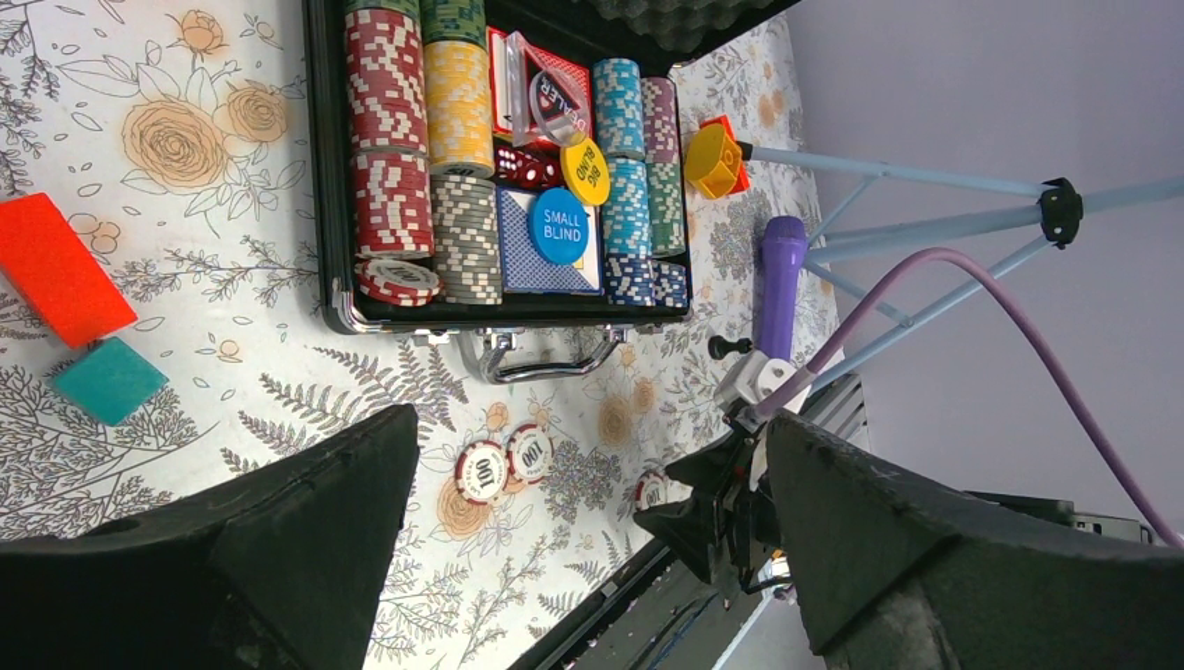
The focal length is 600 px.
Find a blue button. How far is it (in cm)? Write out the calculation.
Location: (556, 212)
Edges: (559, 189), (559, 264)
Size in the image = 264 - 189 = 75 px
Physical size ≈ 4.9 cm
Depth = focal length · physical size / size in the image = 600 · 4.9 / 75 = 39.2 cm
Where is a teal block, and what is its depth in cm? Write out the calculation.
Location: (112, 380)
Edges: (88, 356), (134, 410)
Size in the image = √((134 - 88)² + (410 - 356)²) = 71 px
Physical size ≈ 2.5 cm
Depth = focal length · physical size / size in the image = 600 · 2.5 / 71 = 21.1 cm
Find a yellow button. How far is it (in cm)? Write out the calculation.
Location: (581, 159)
Edges: (576, 145), (598, 205)
Size in the image = √((598 - 576)² + (205 - 145)²) = 64 px
Physical size ≈ 4.3 cm
Depth = focal length · physical size / size in the image = 600 · 4.3 / 64 = 40.3 cm
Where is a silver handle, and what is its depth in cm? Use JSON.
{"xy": [499, 341], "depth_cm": 35.3}
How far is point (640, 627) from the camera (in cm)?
48.0
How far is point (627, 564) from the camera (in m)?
0.48
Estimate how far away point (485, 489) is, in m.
0.37
